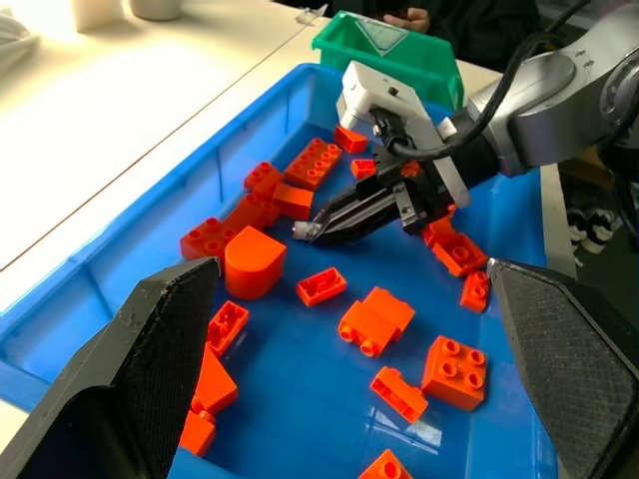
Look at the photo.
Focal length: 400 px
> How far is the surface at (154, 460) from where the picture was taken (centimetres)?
about 6.4cm
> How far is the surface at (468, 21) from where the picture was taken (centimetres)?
about 89.5cm
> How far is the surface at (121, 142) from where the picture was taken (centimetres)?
about 33.0cm
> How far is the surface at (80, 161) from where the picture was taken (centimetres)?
about 30.5cm
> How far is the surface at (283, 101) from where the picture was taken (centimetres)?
about 32.9cm
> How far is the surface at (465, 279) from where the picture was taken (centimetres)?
about 28.3cm
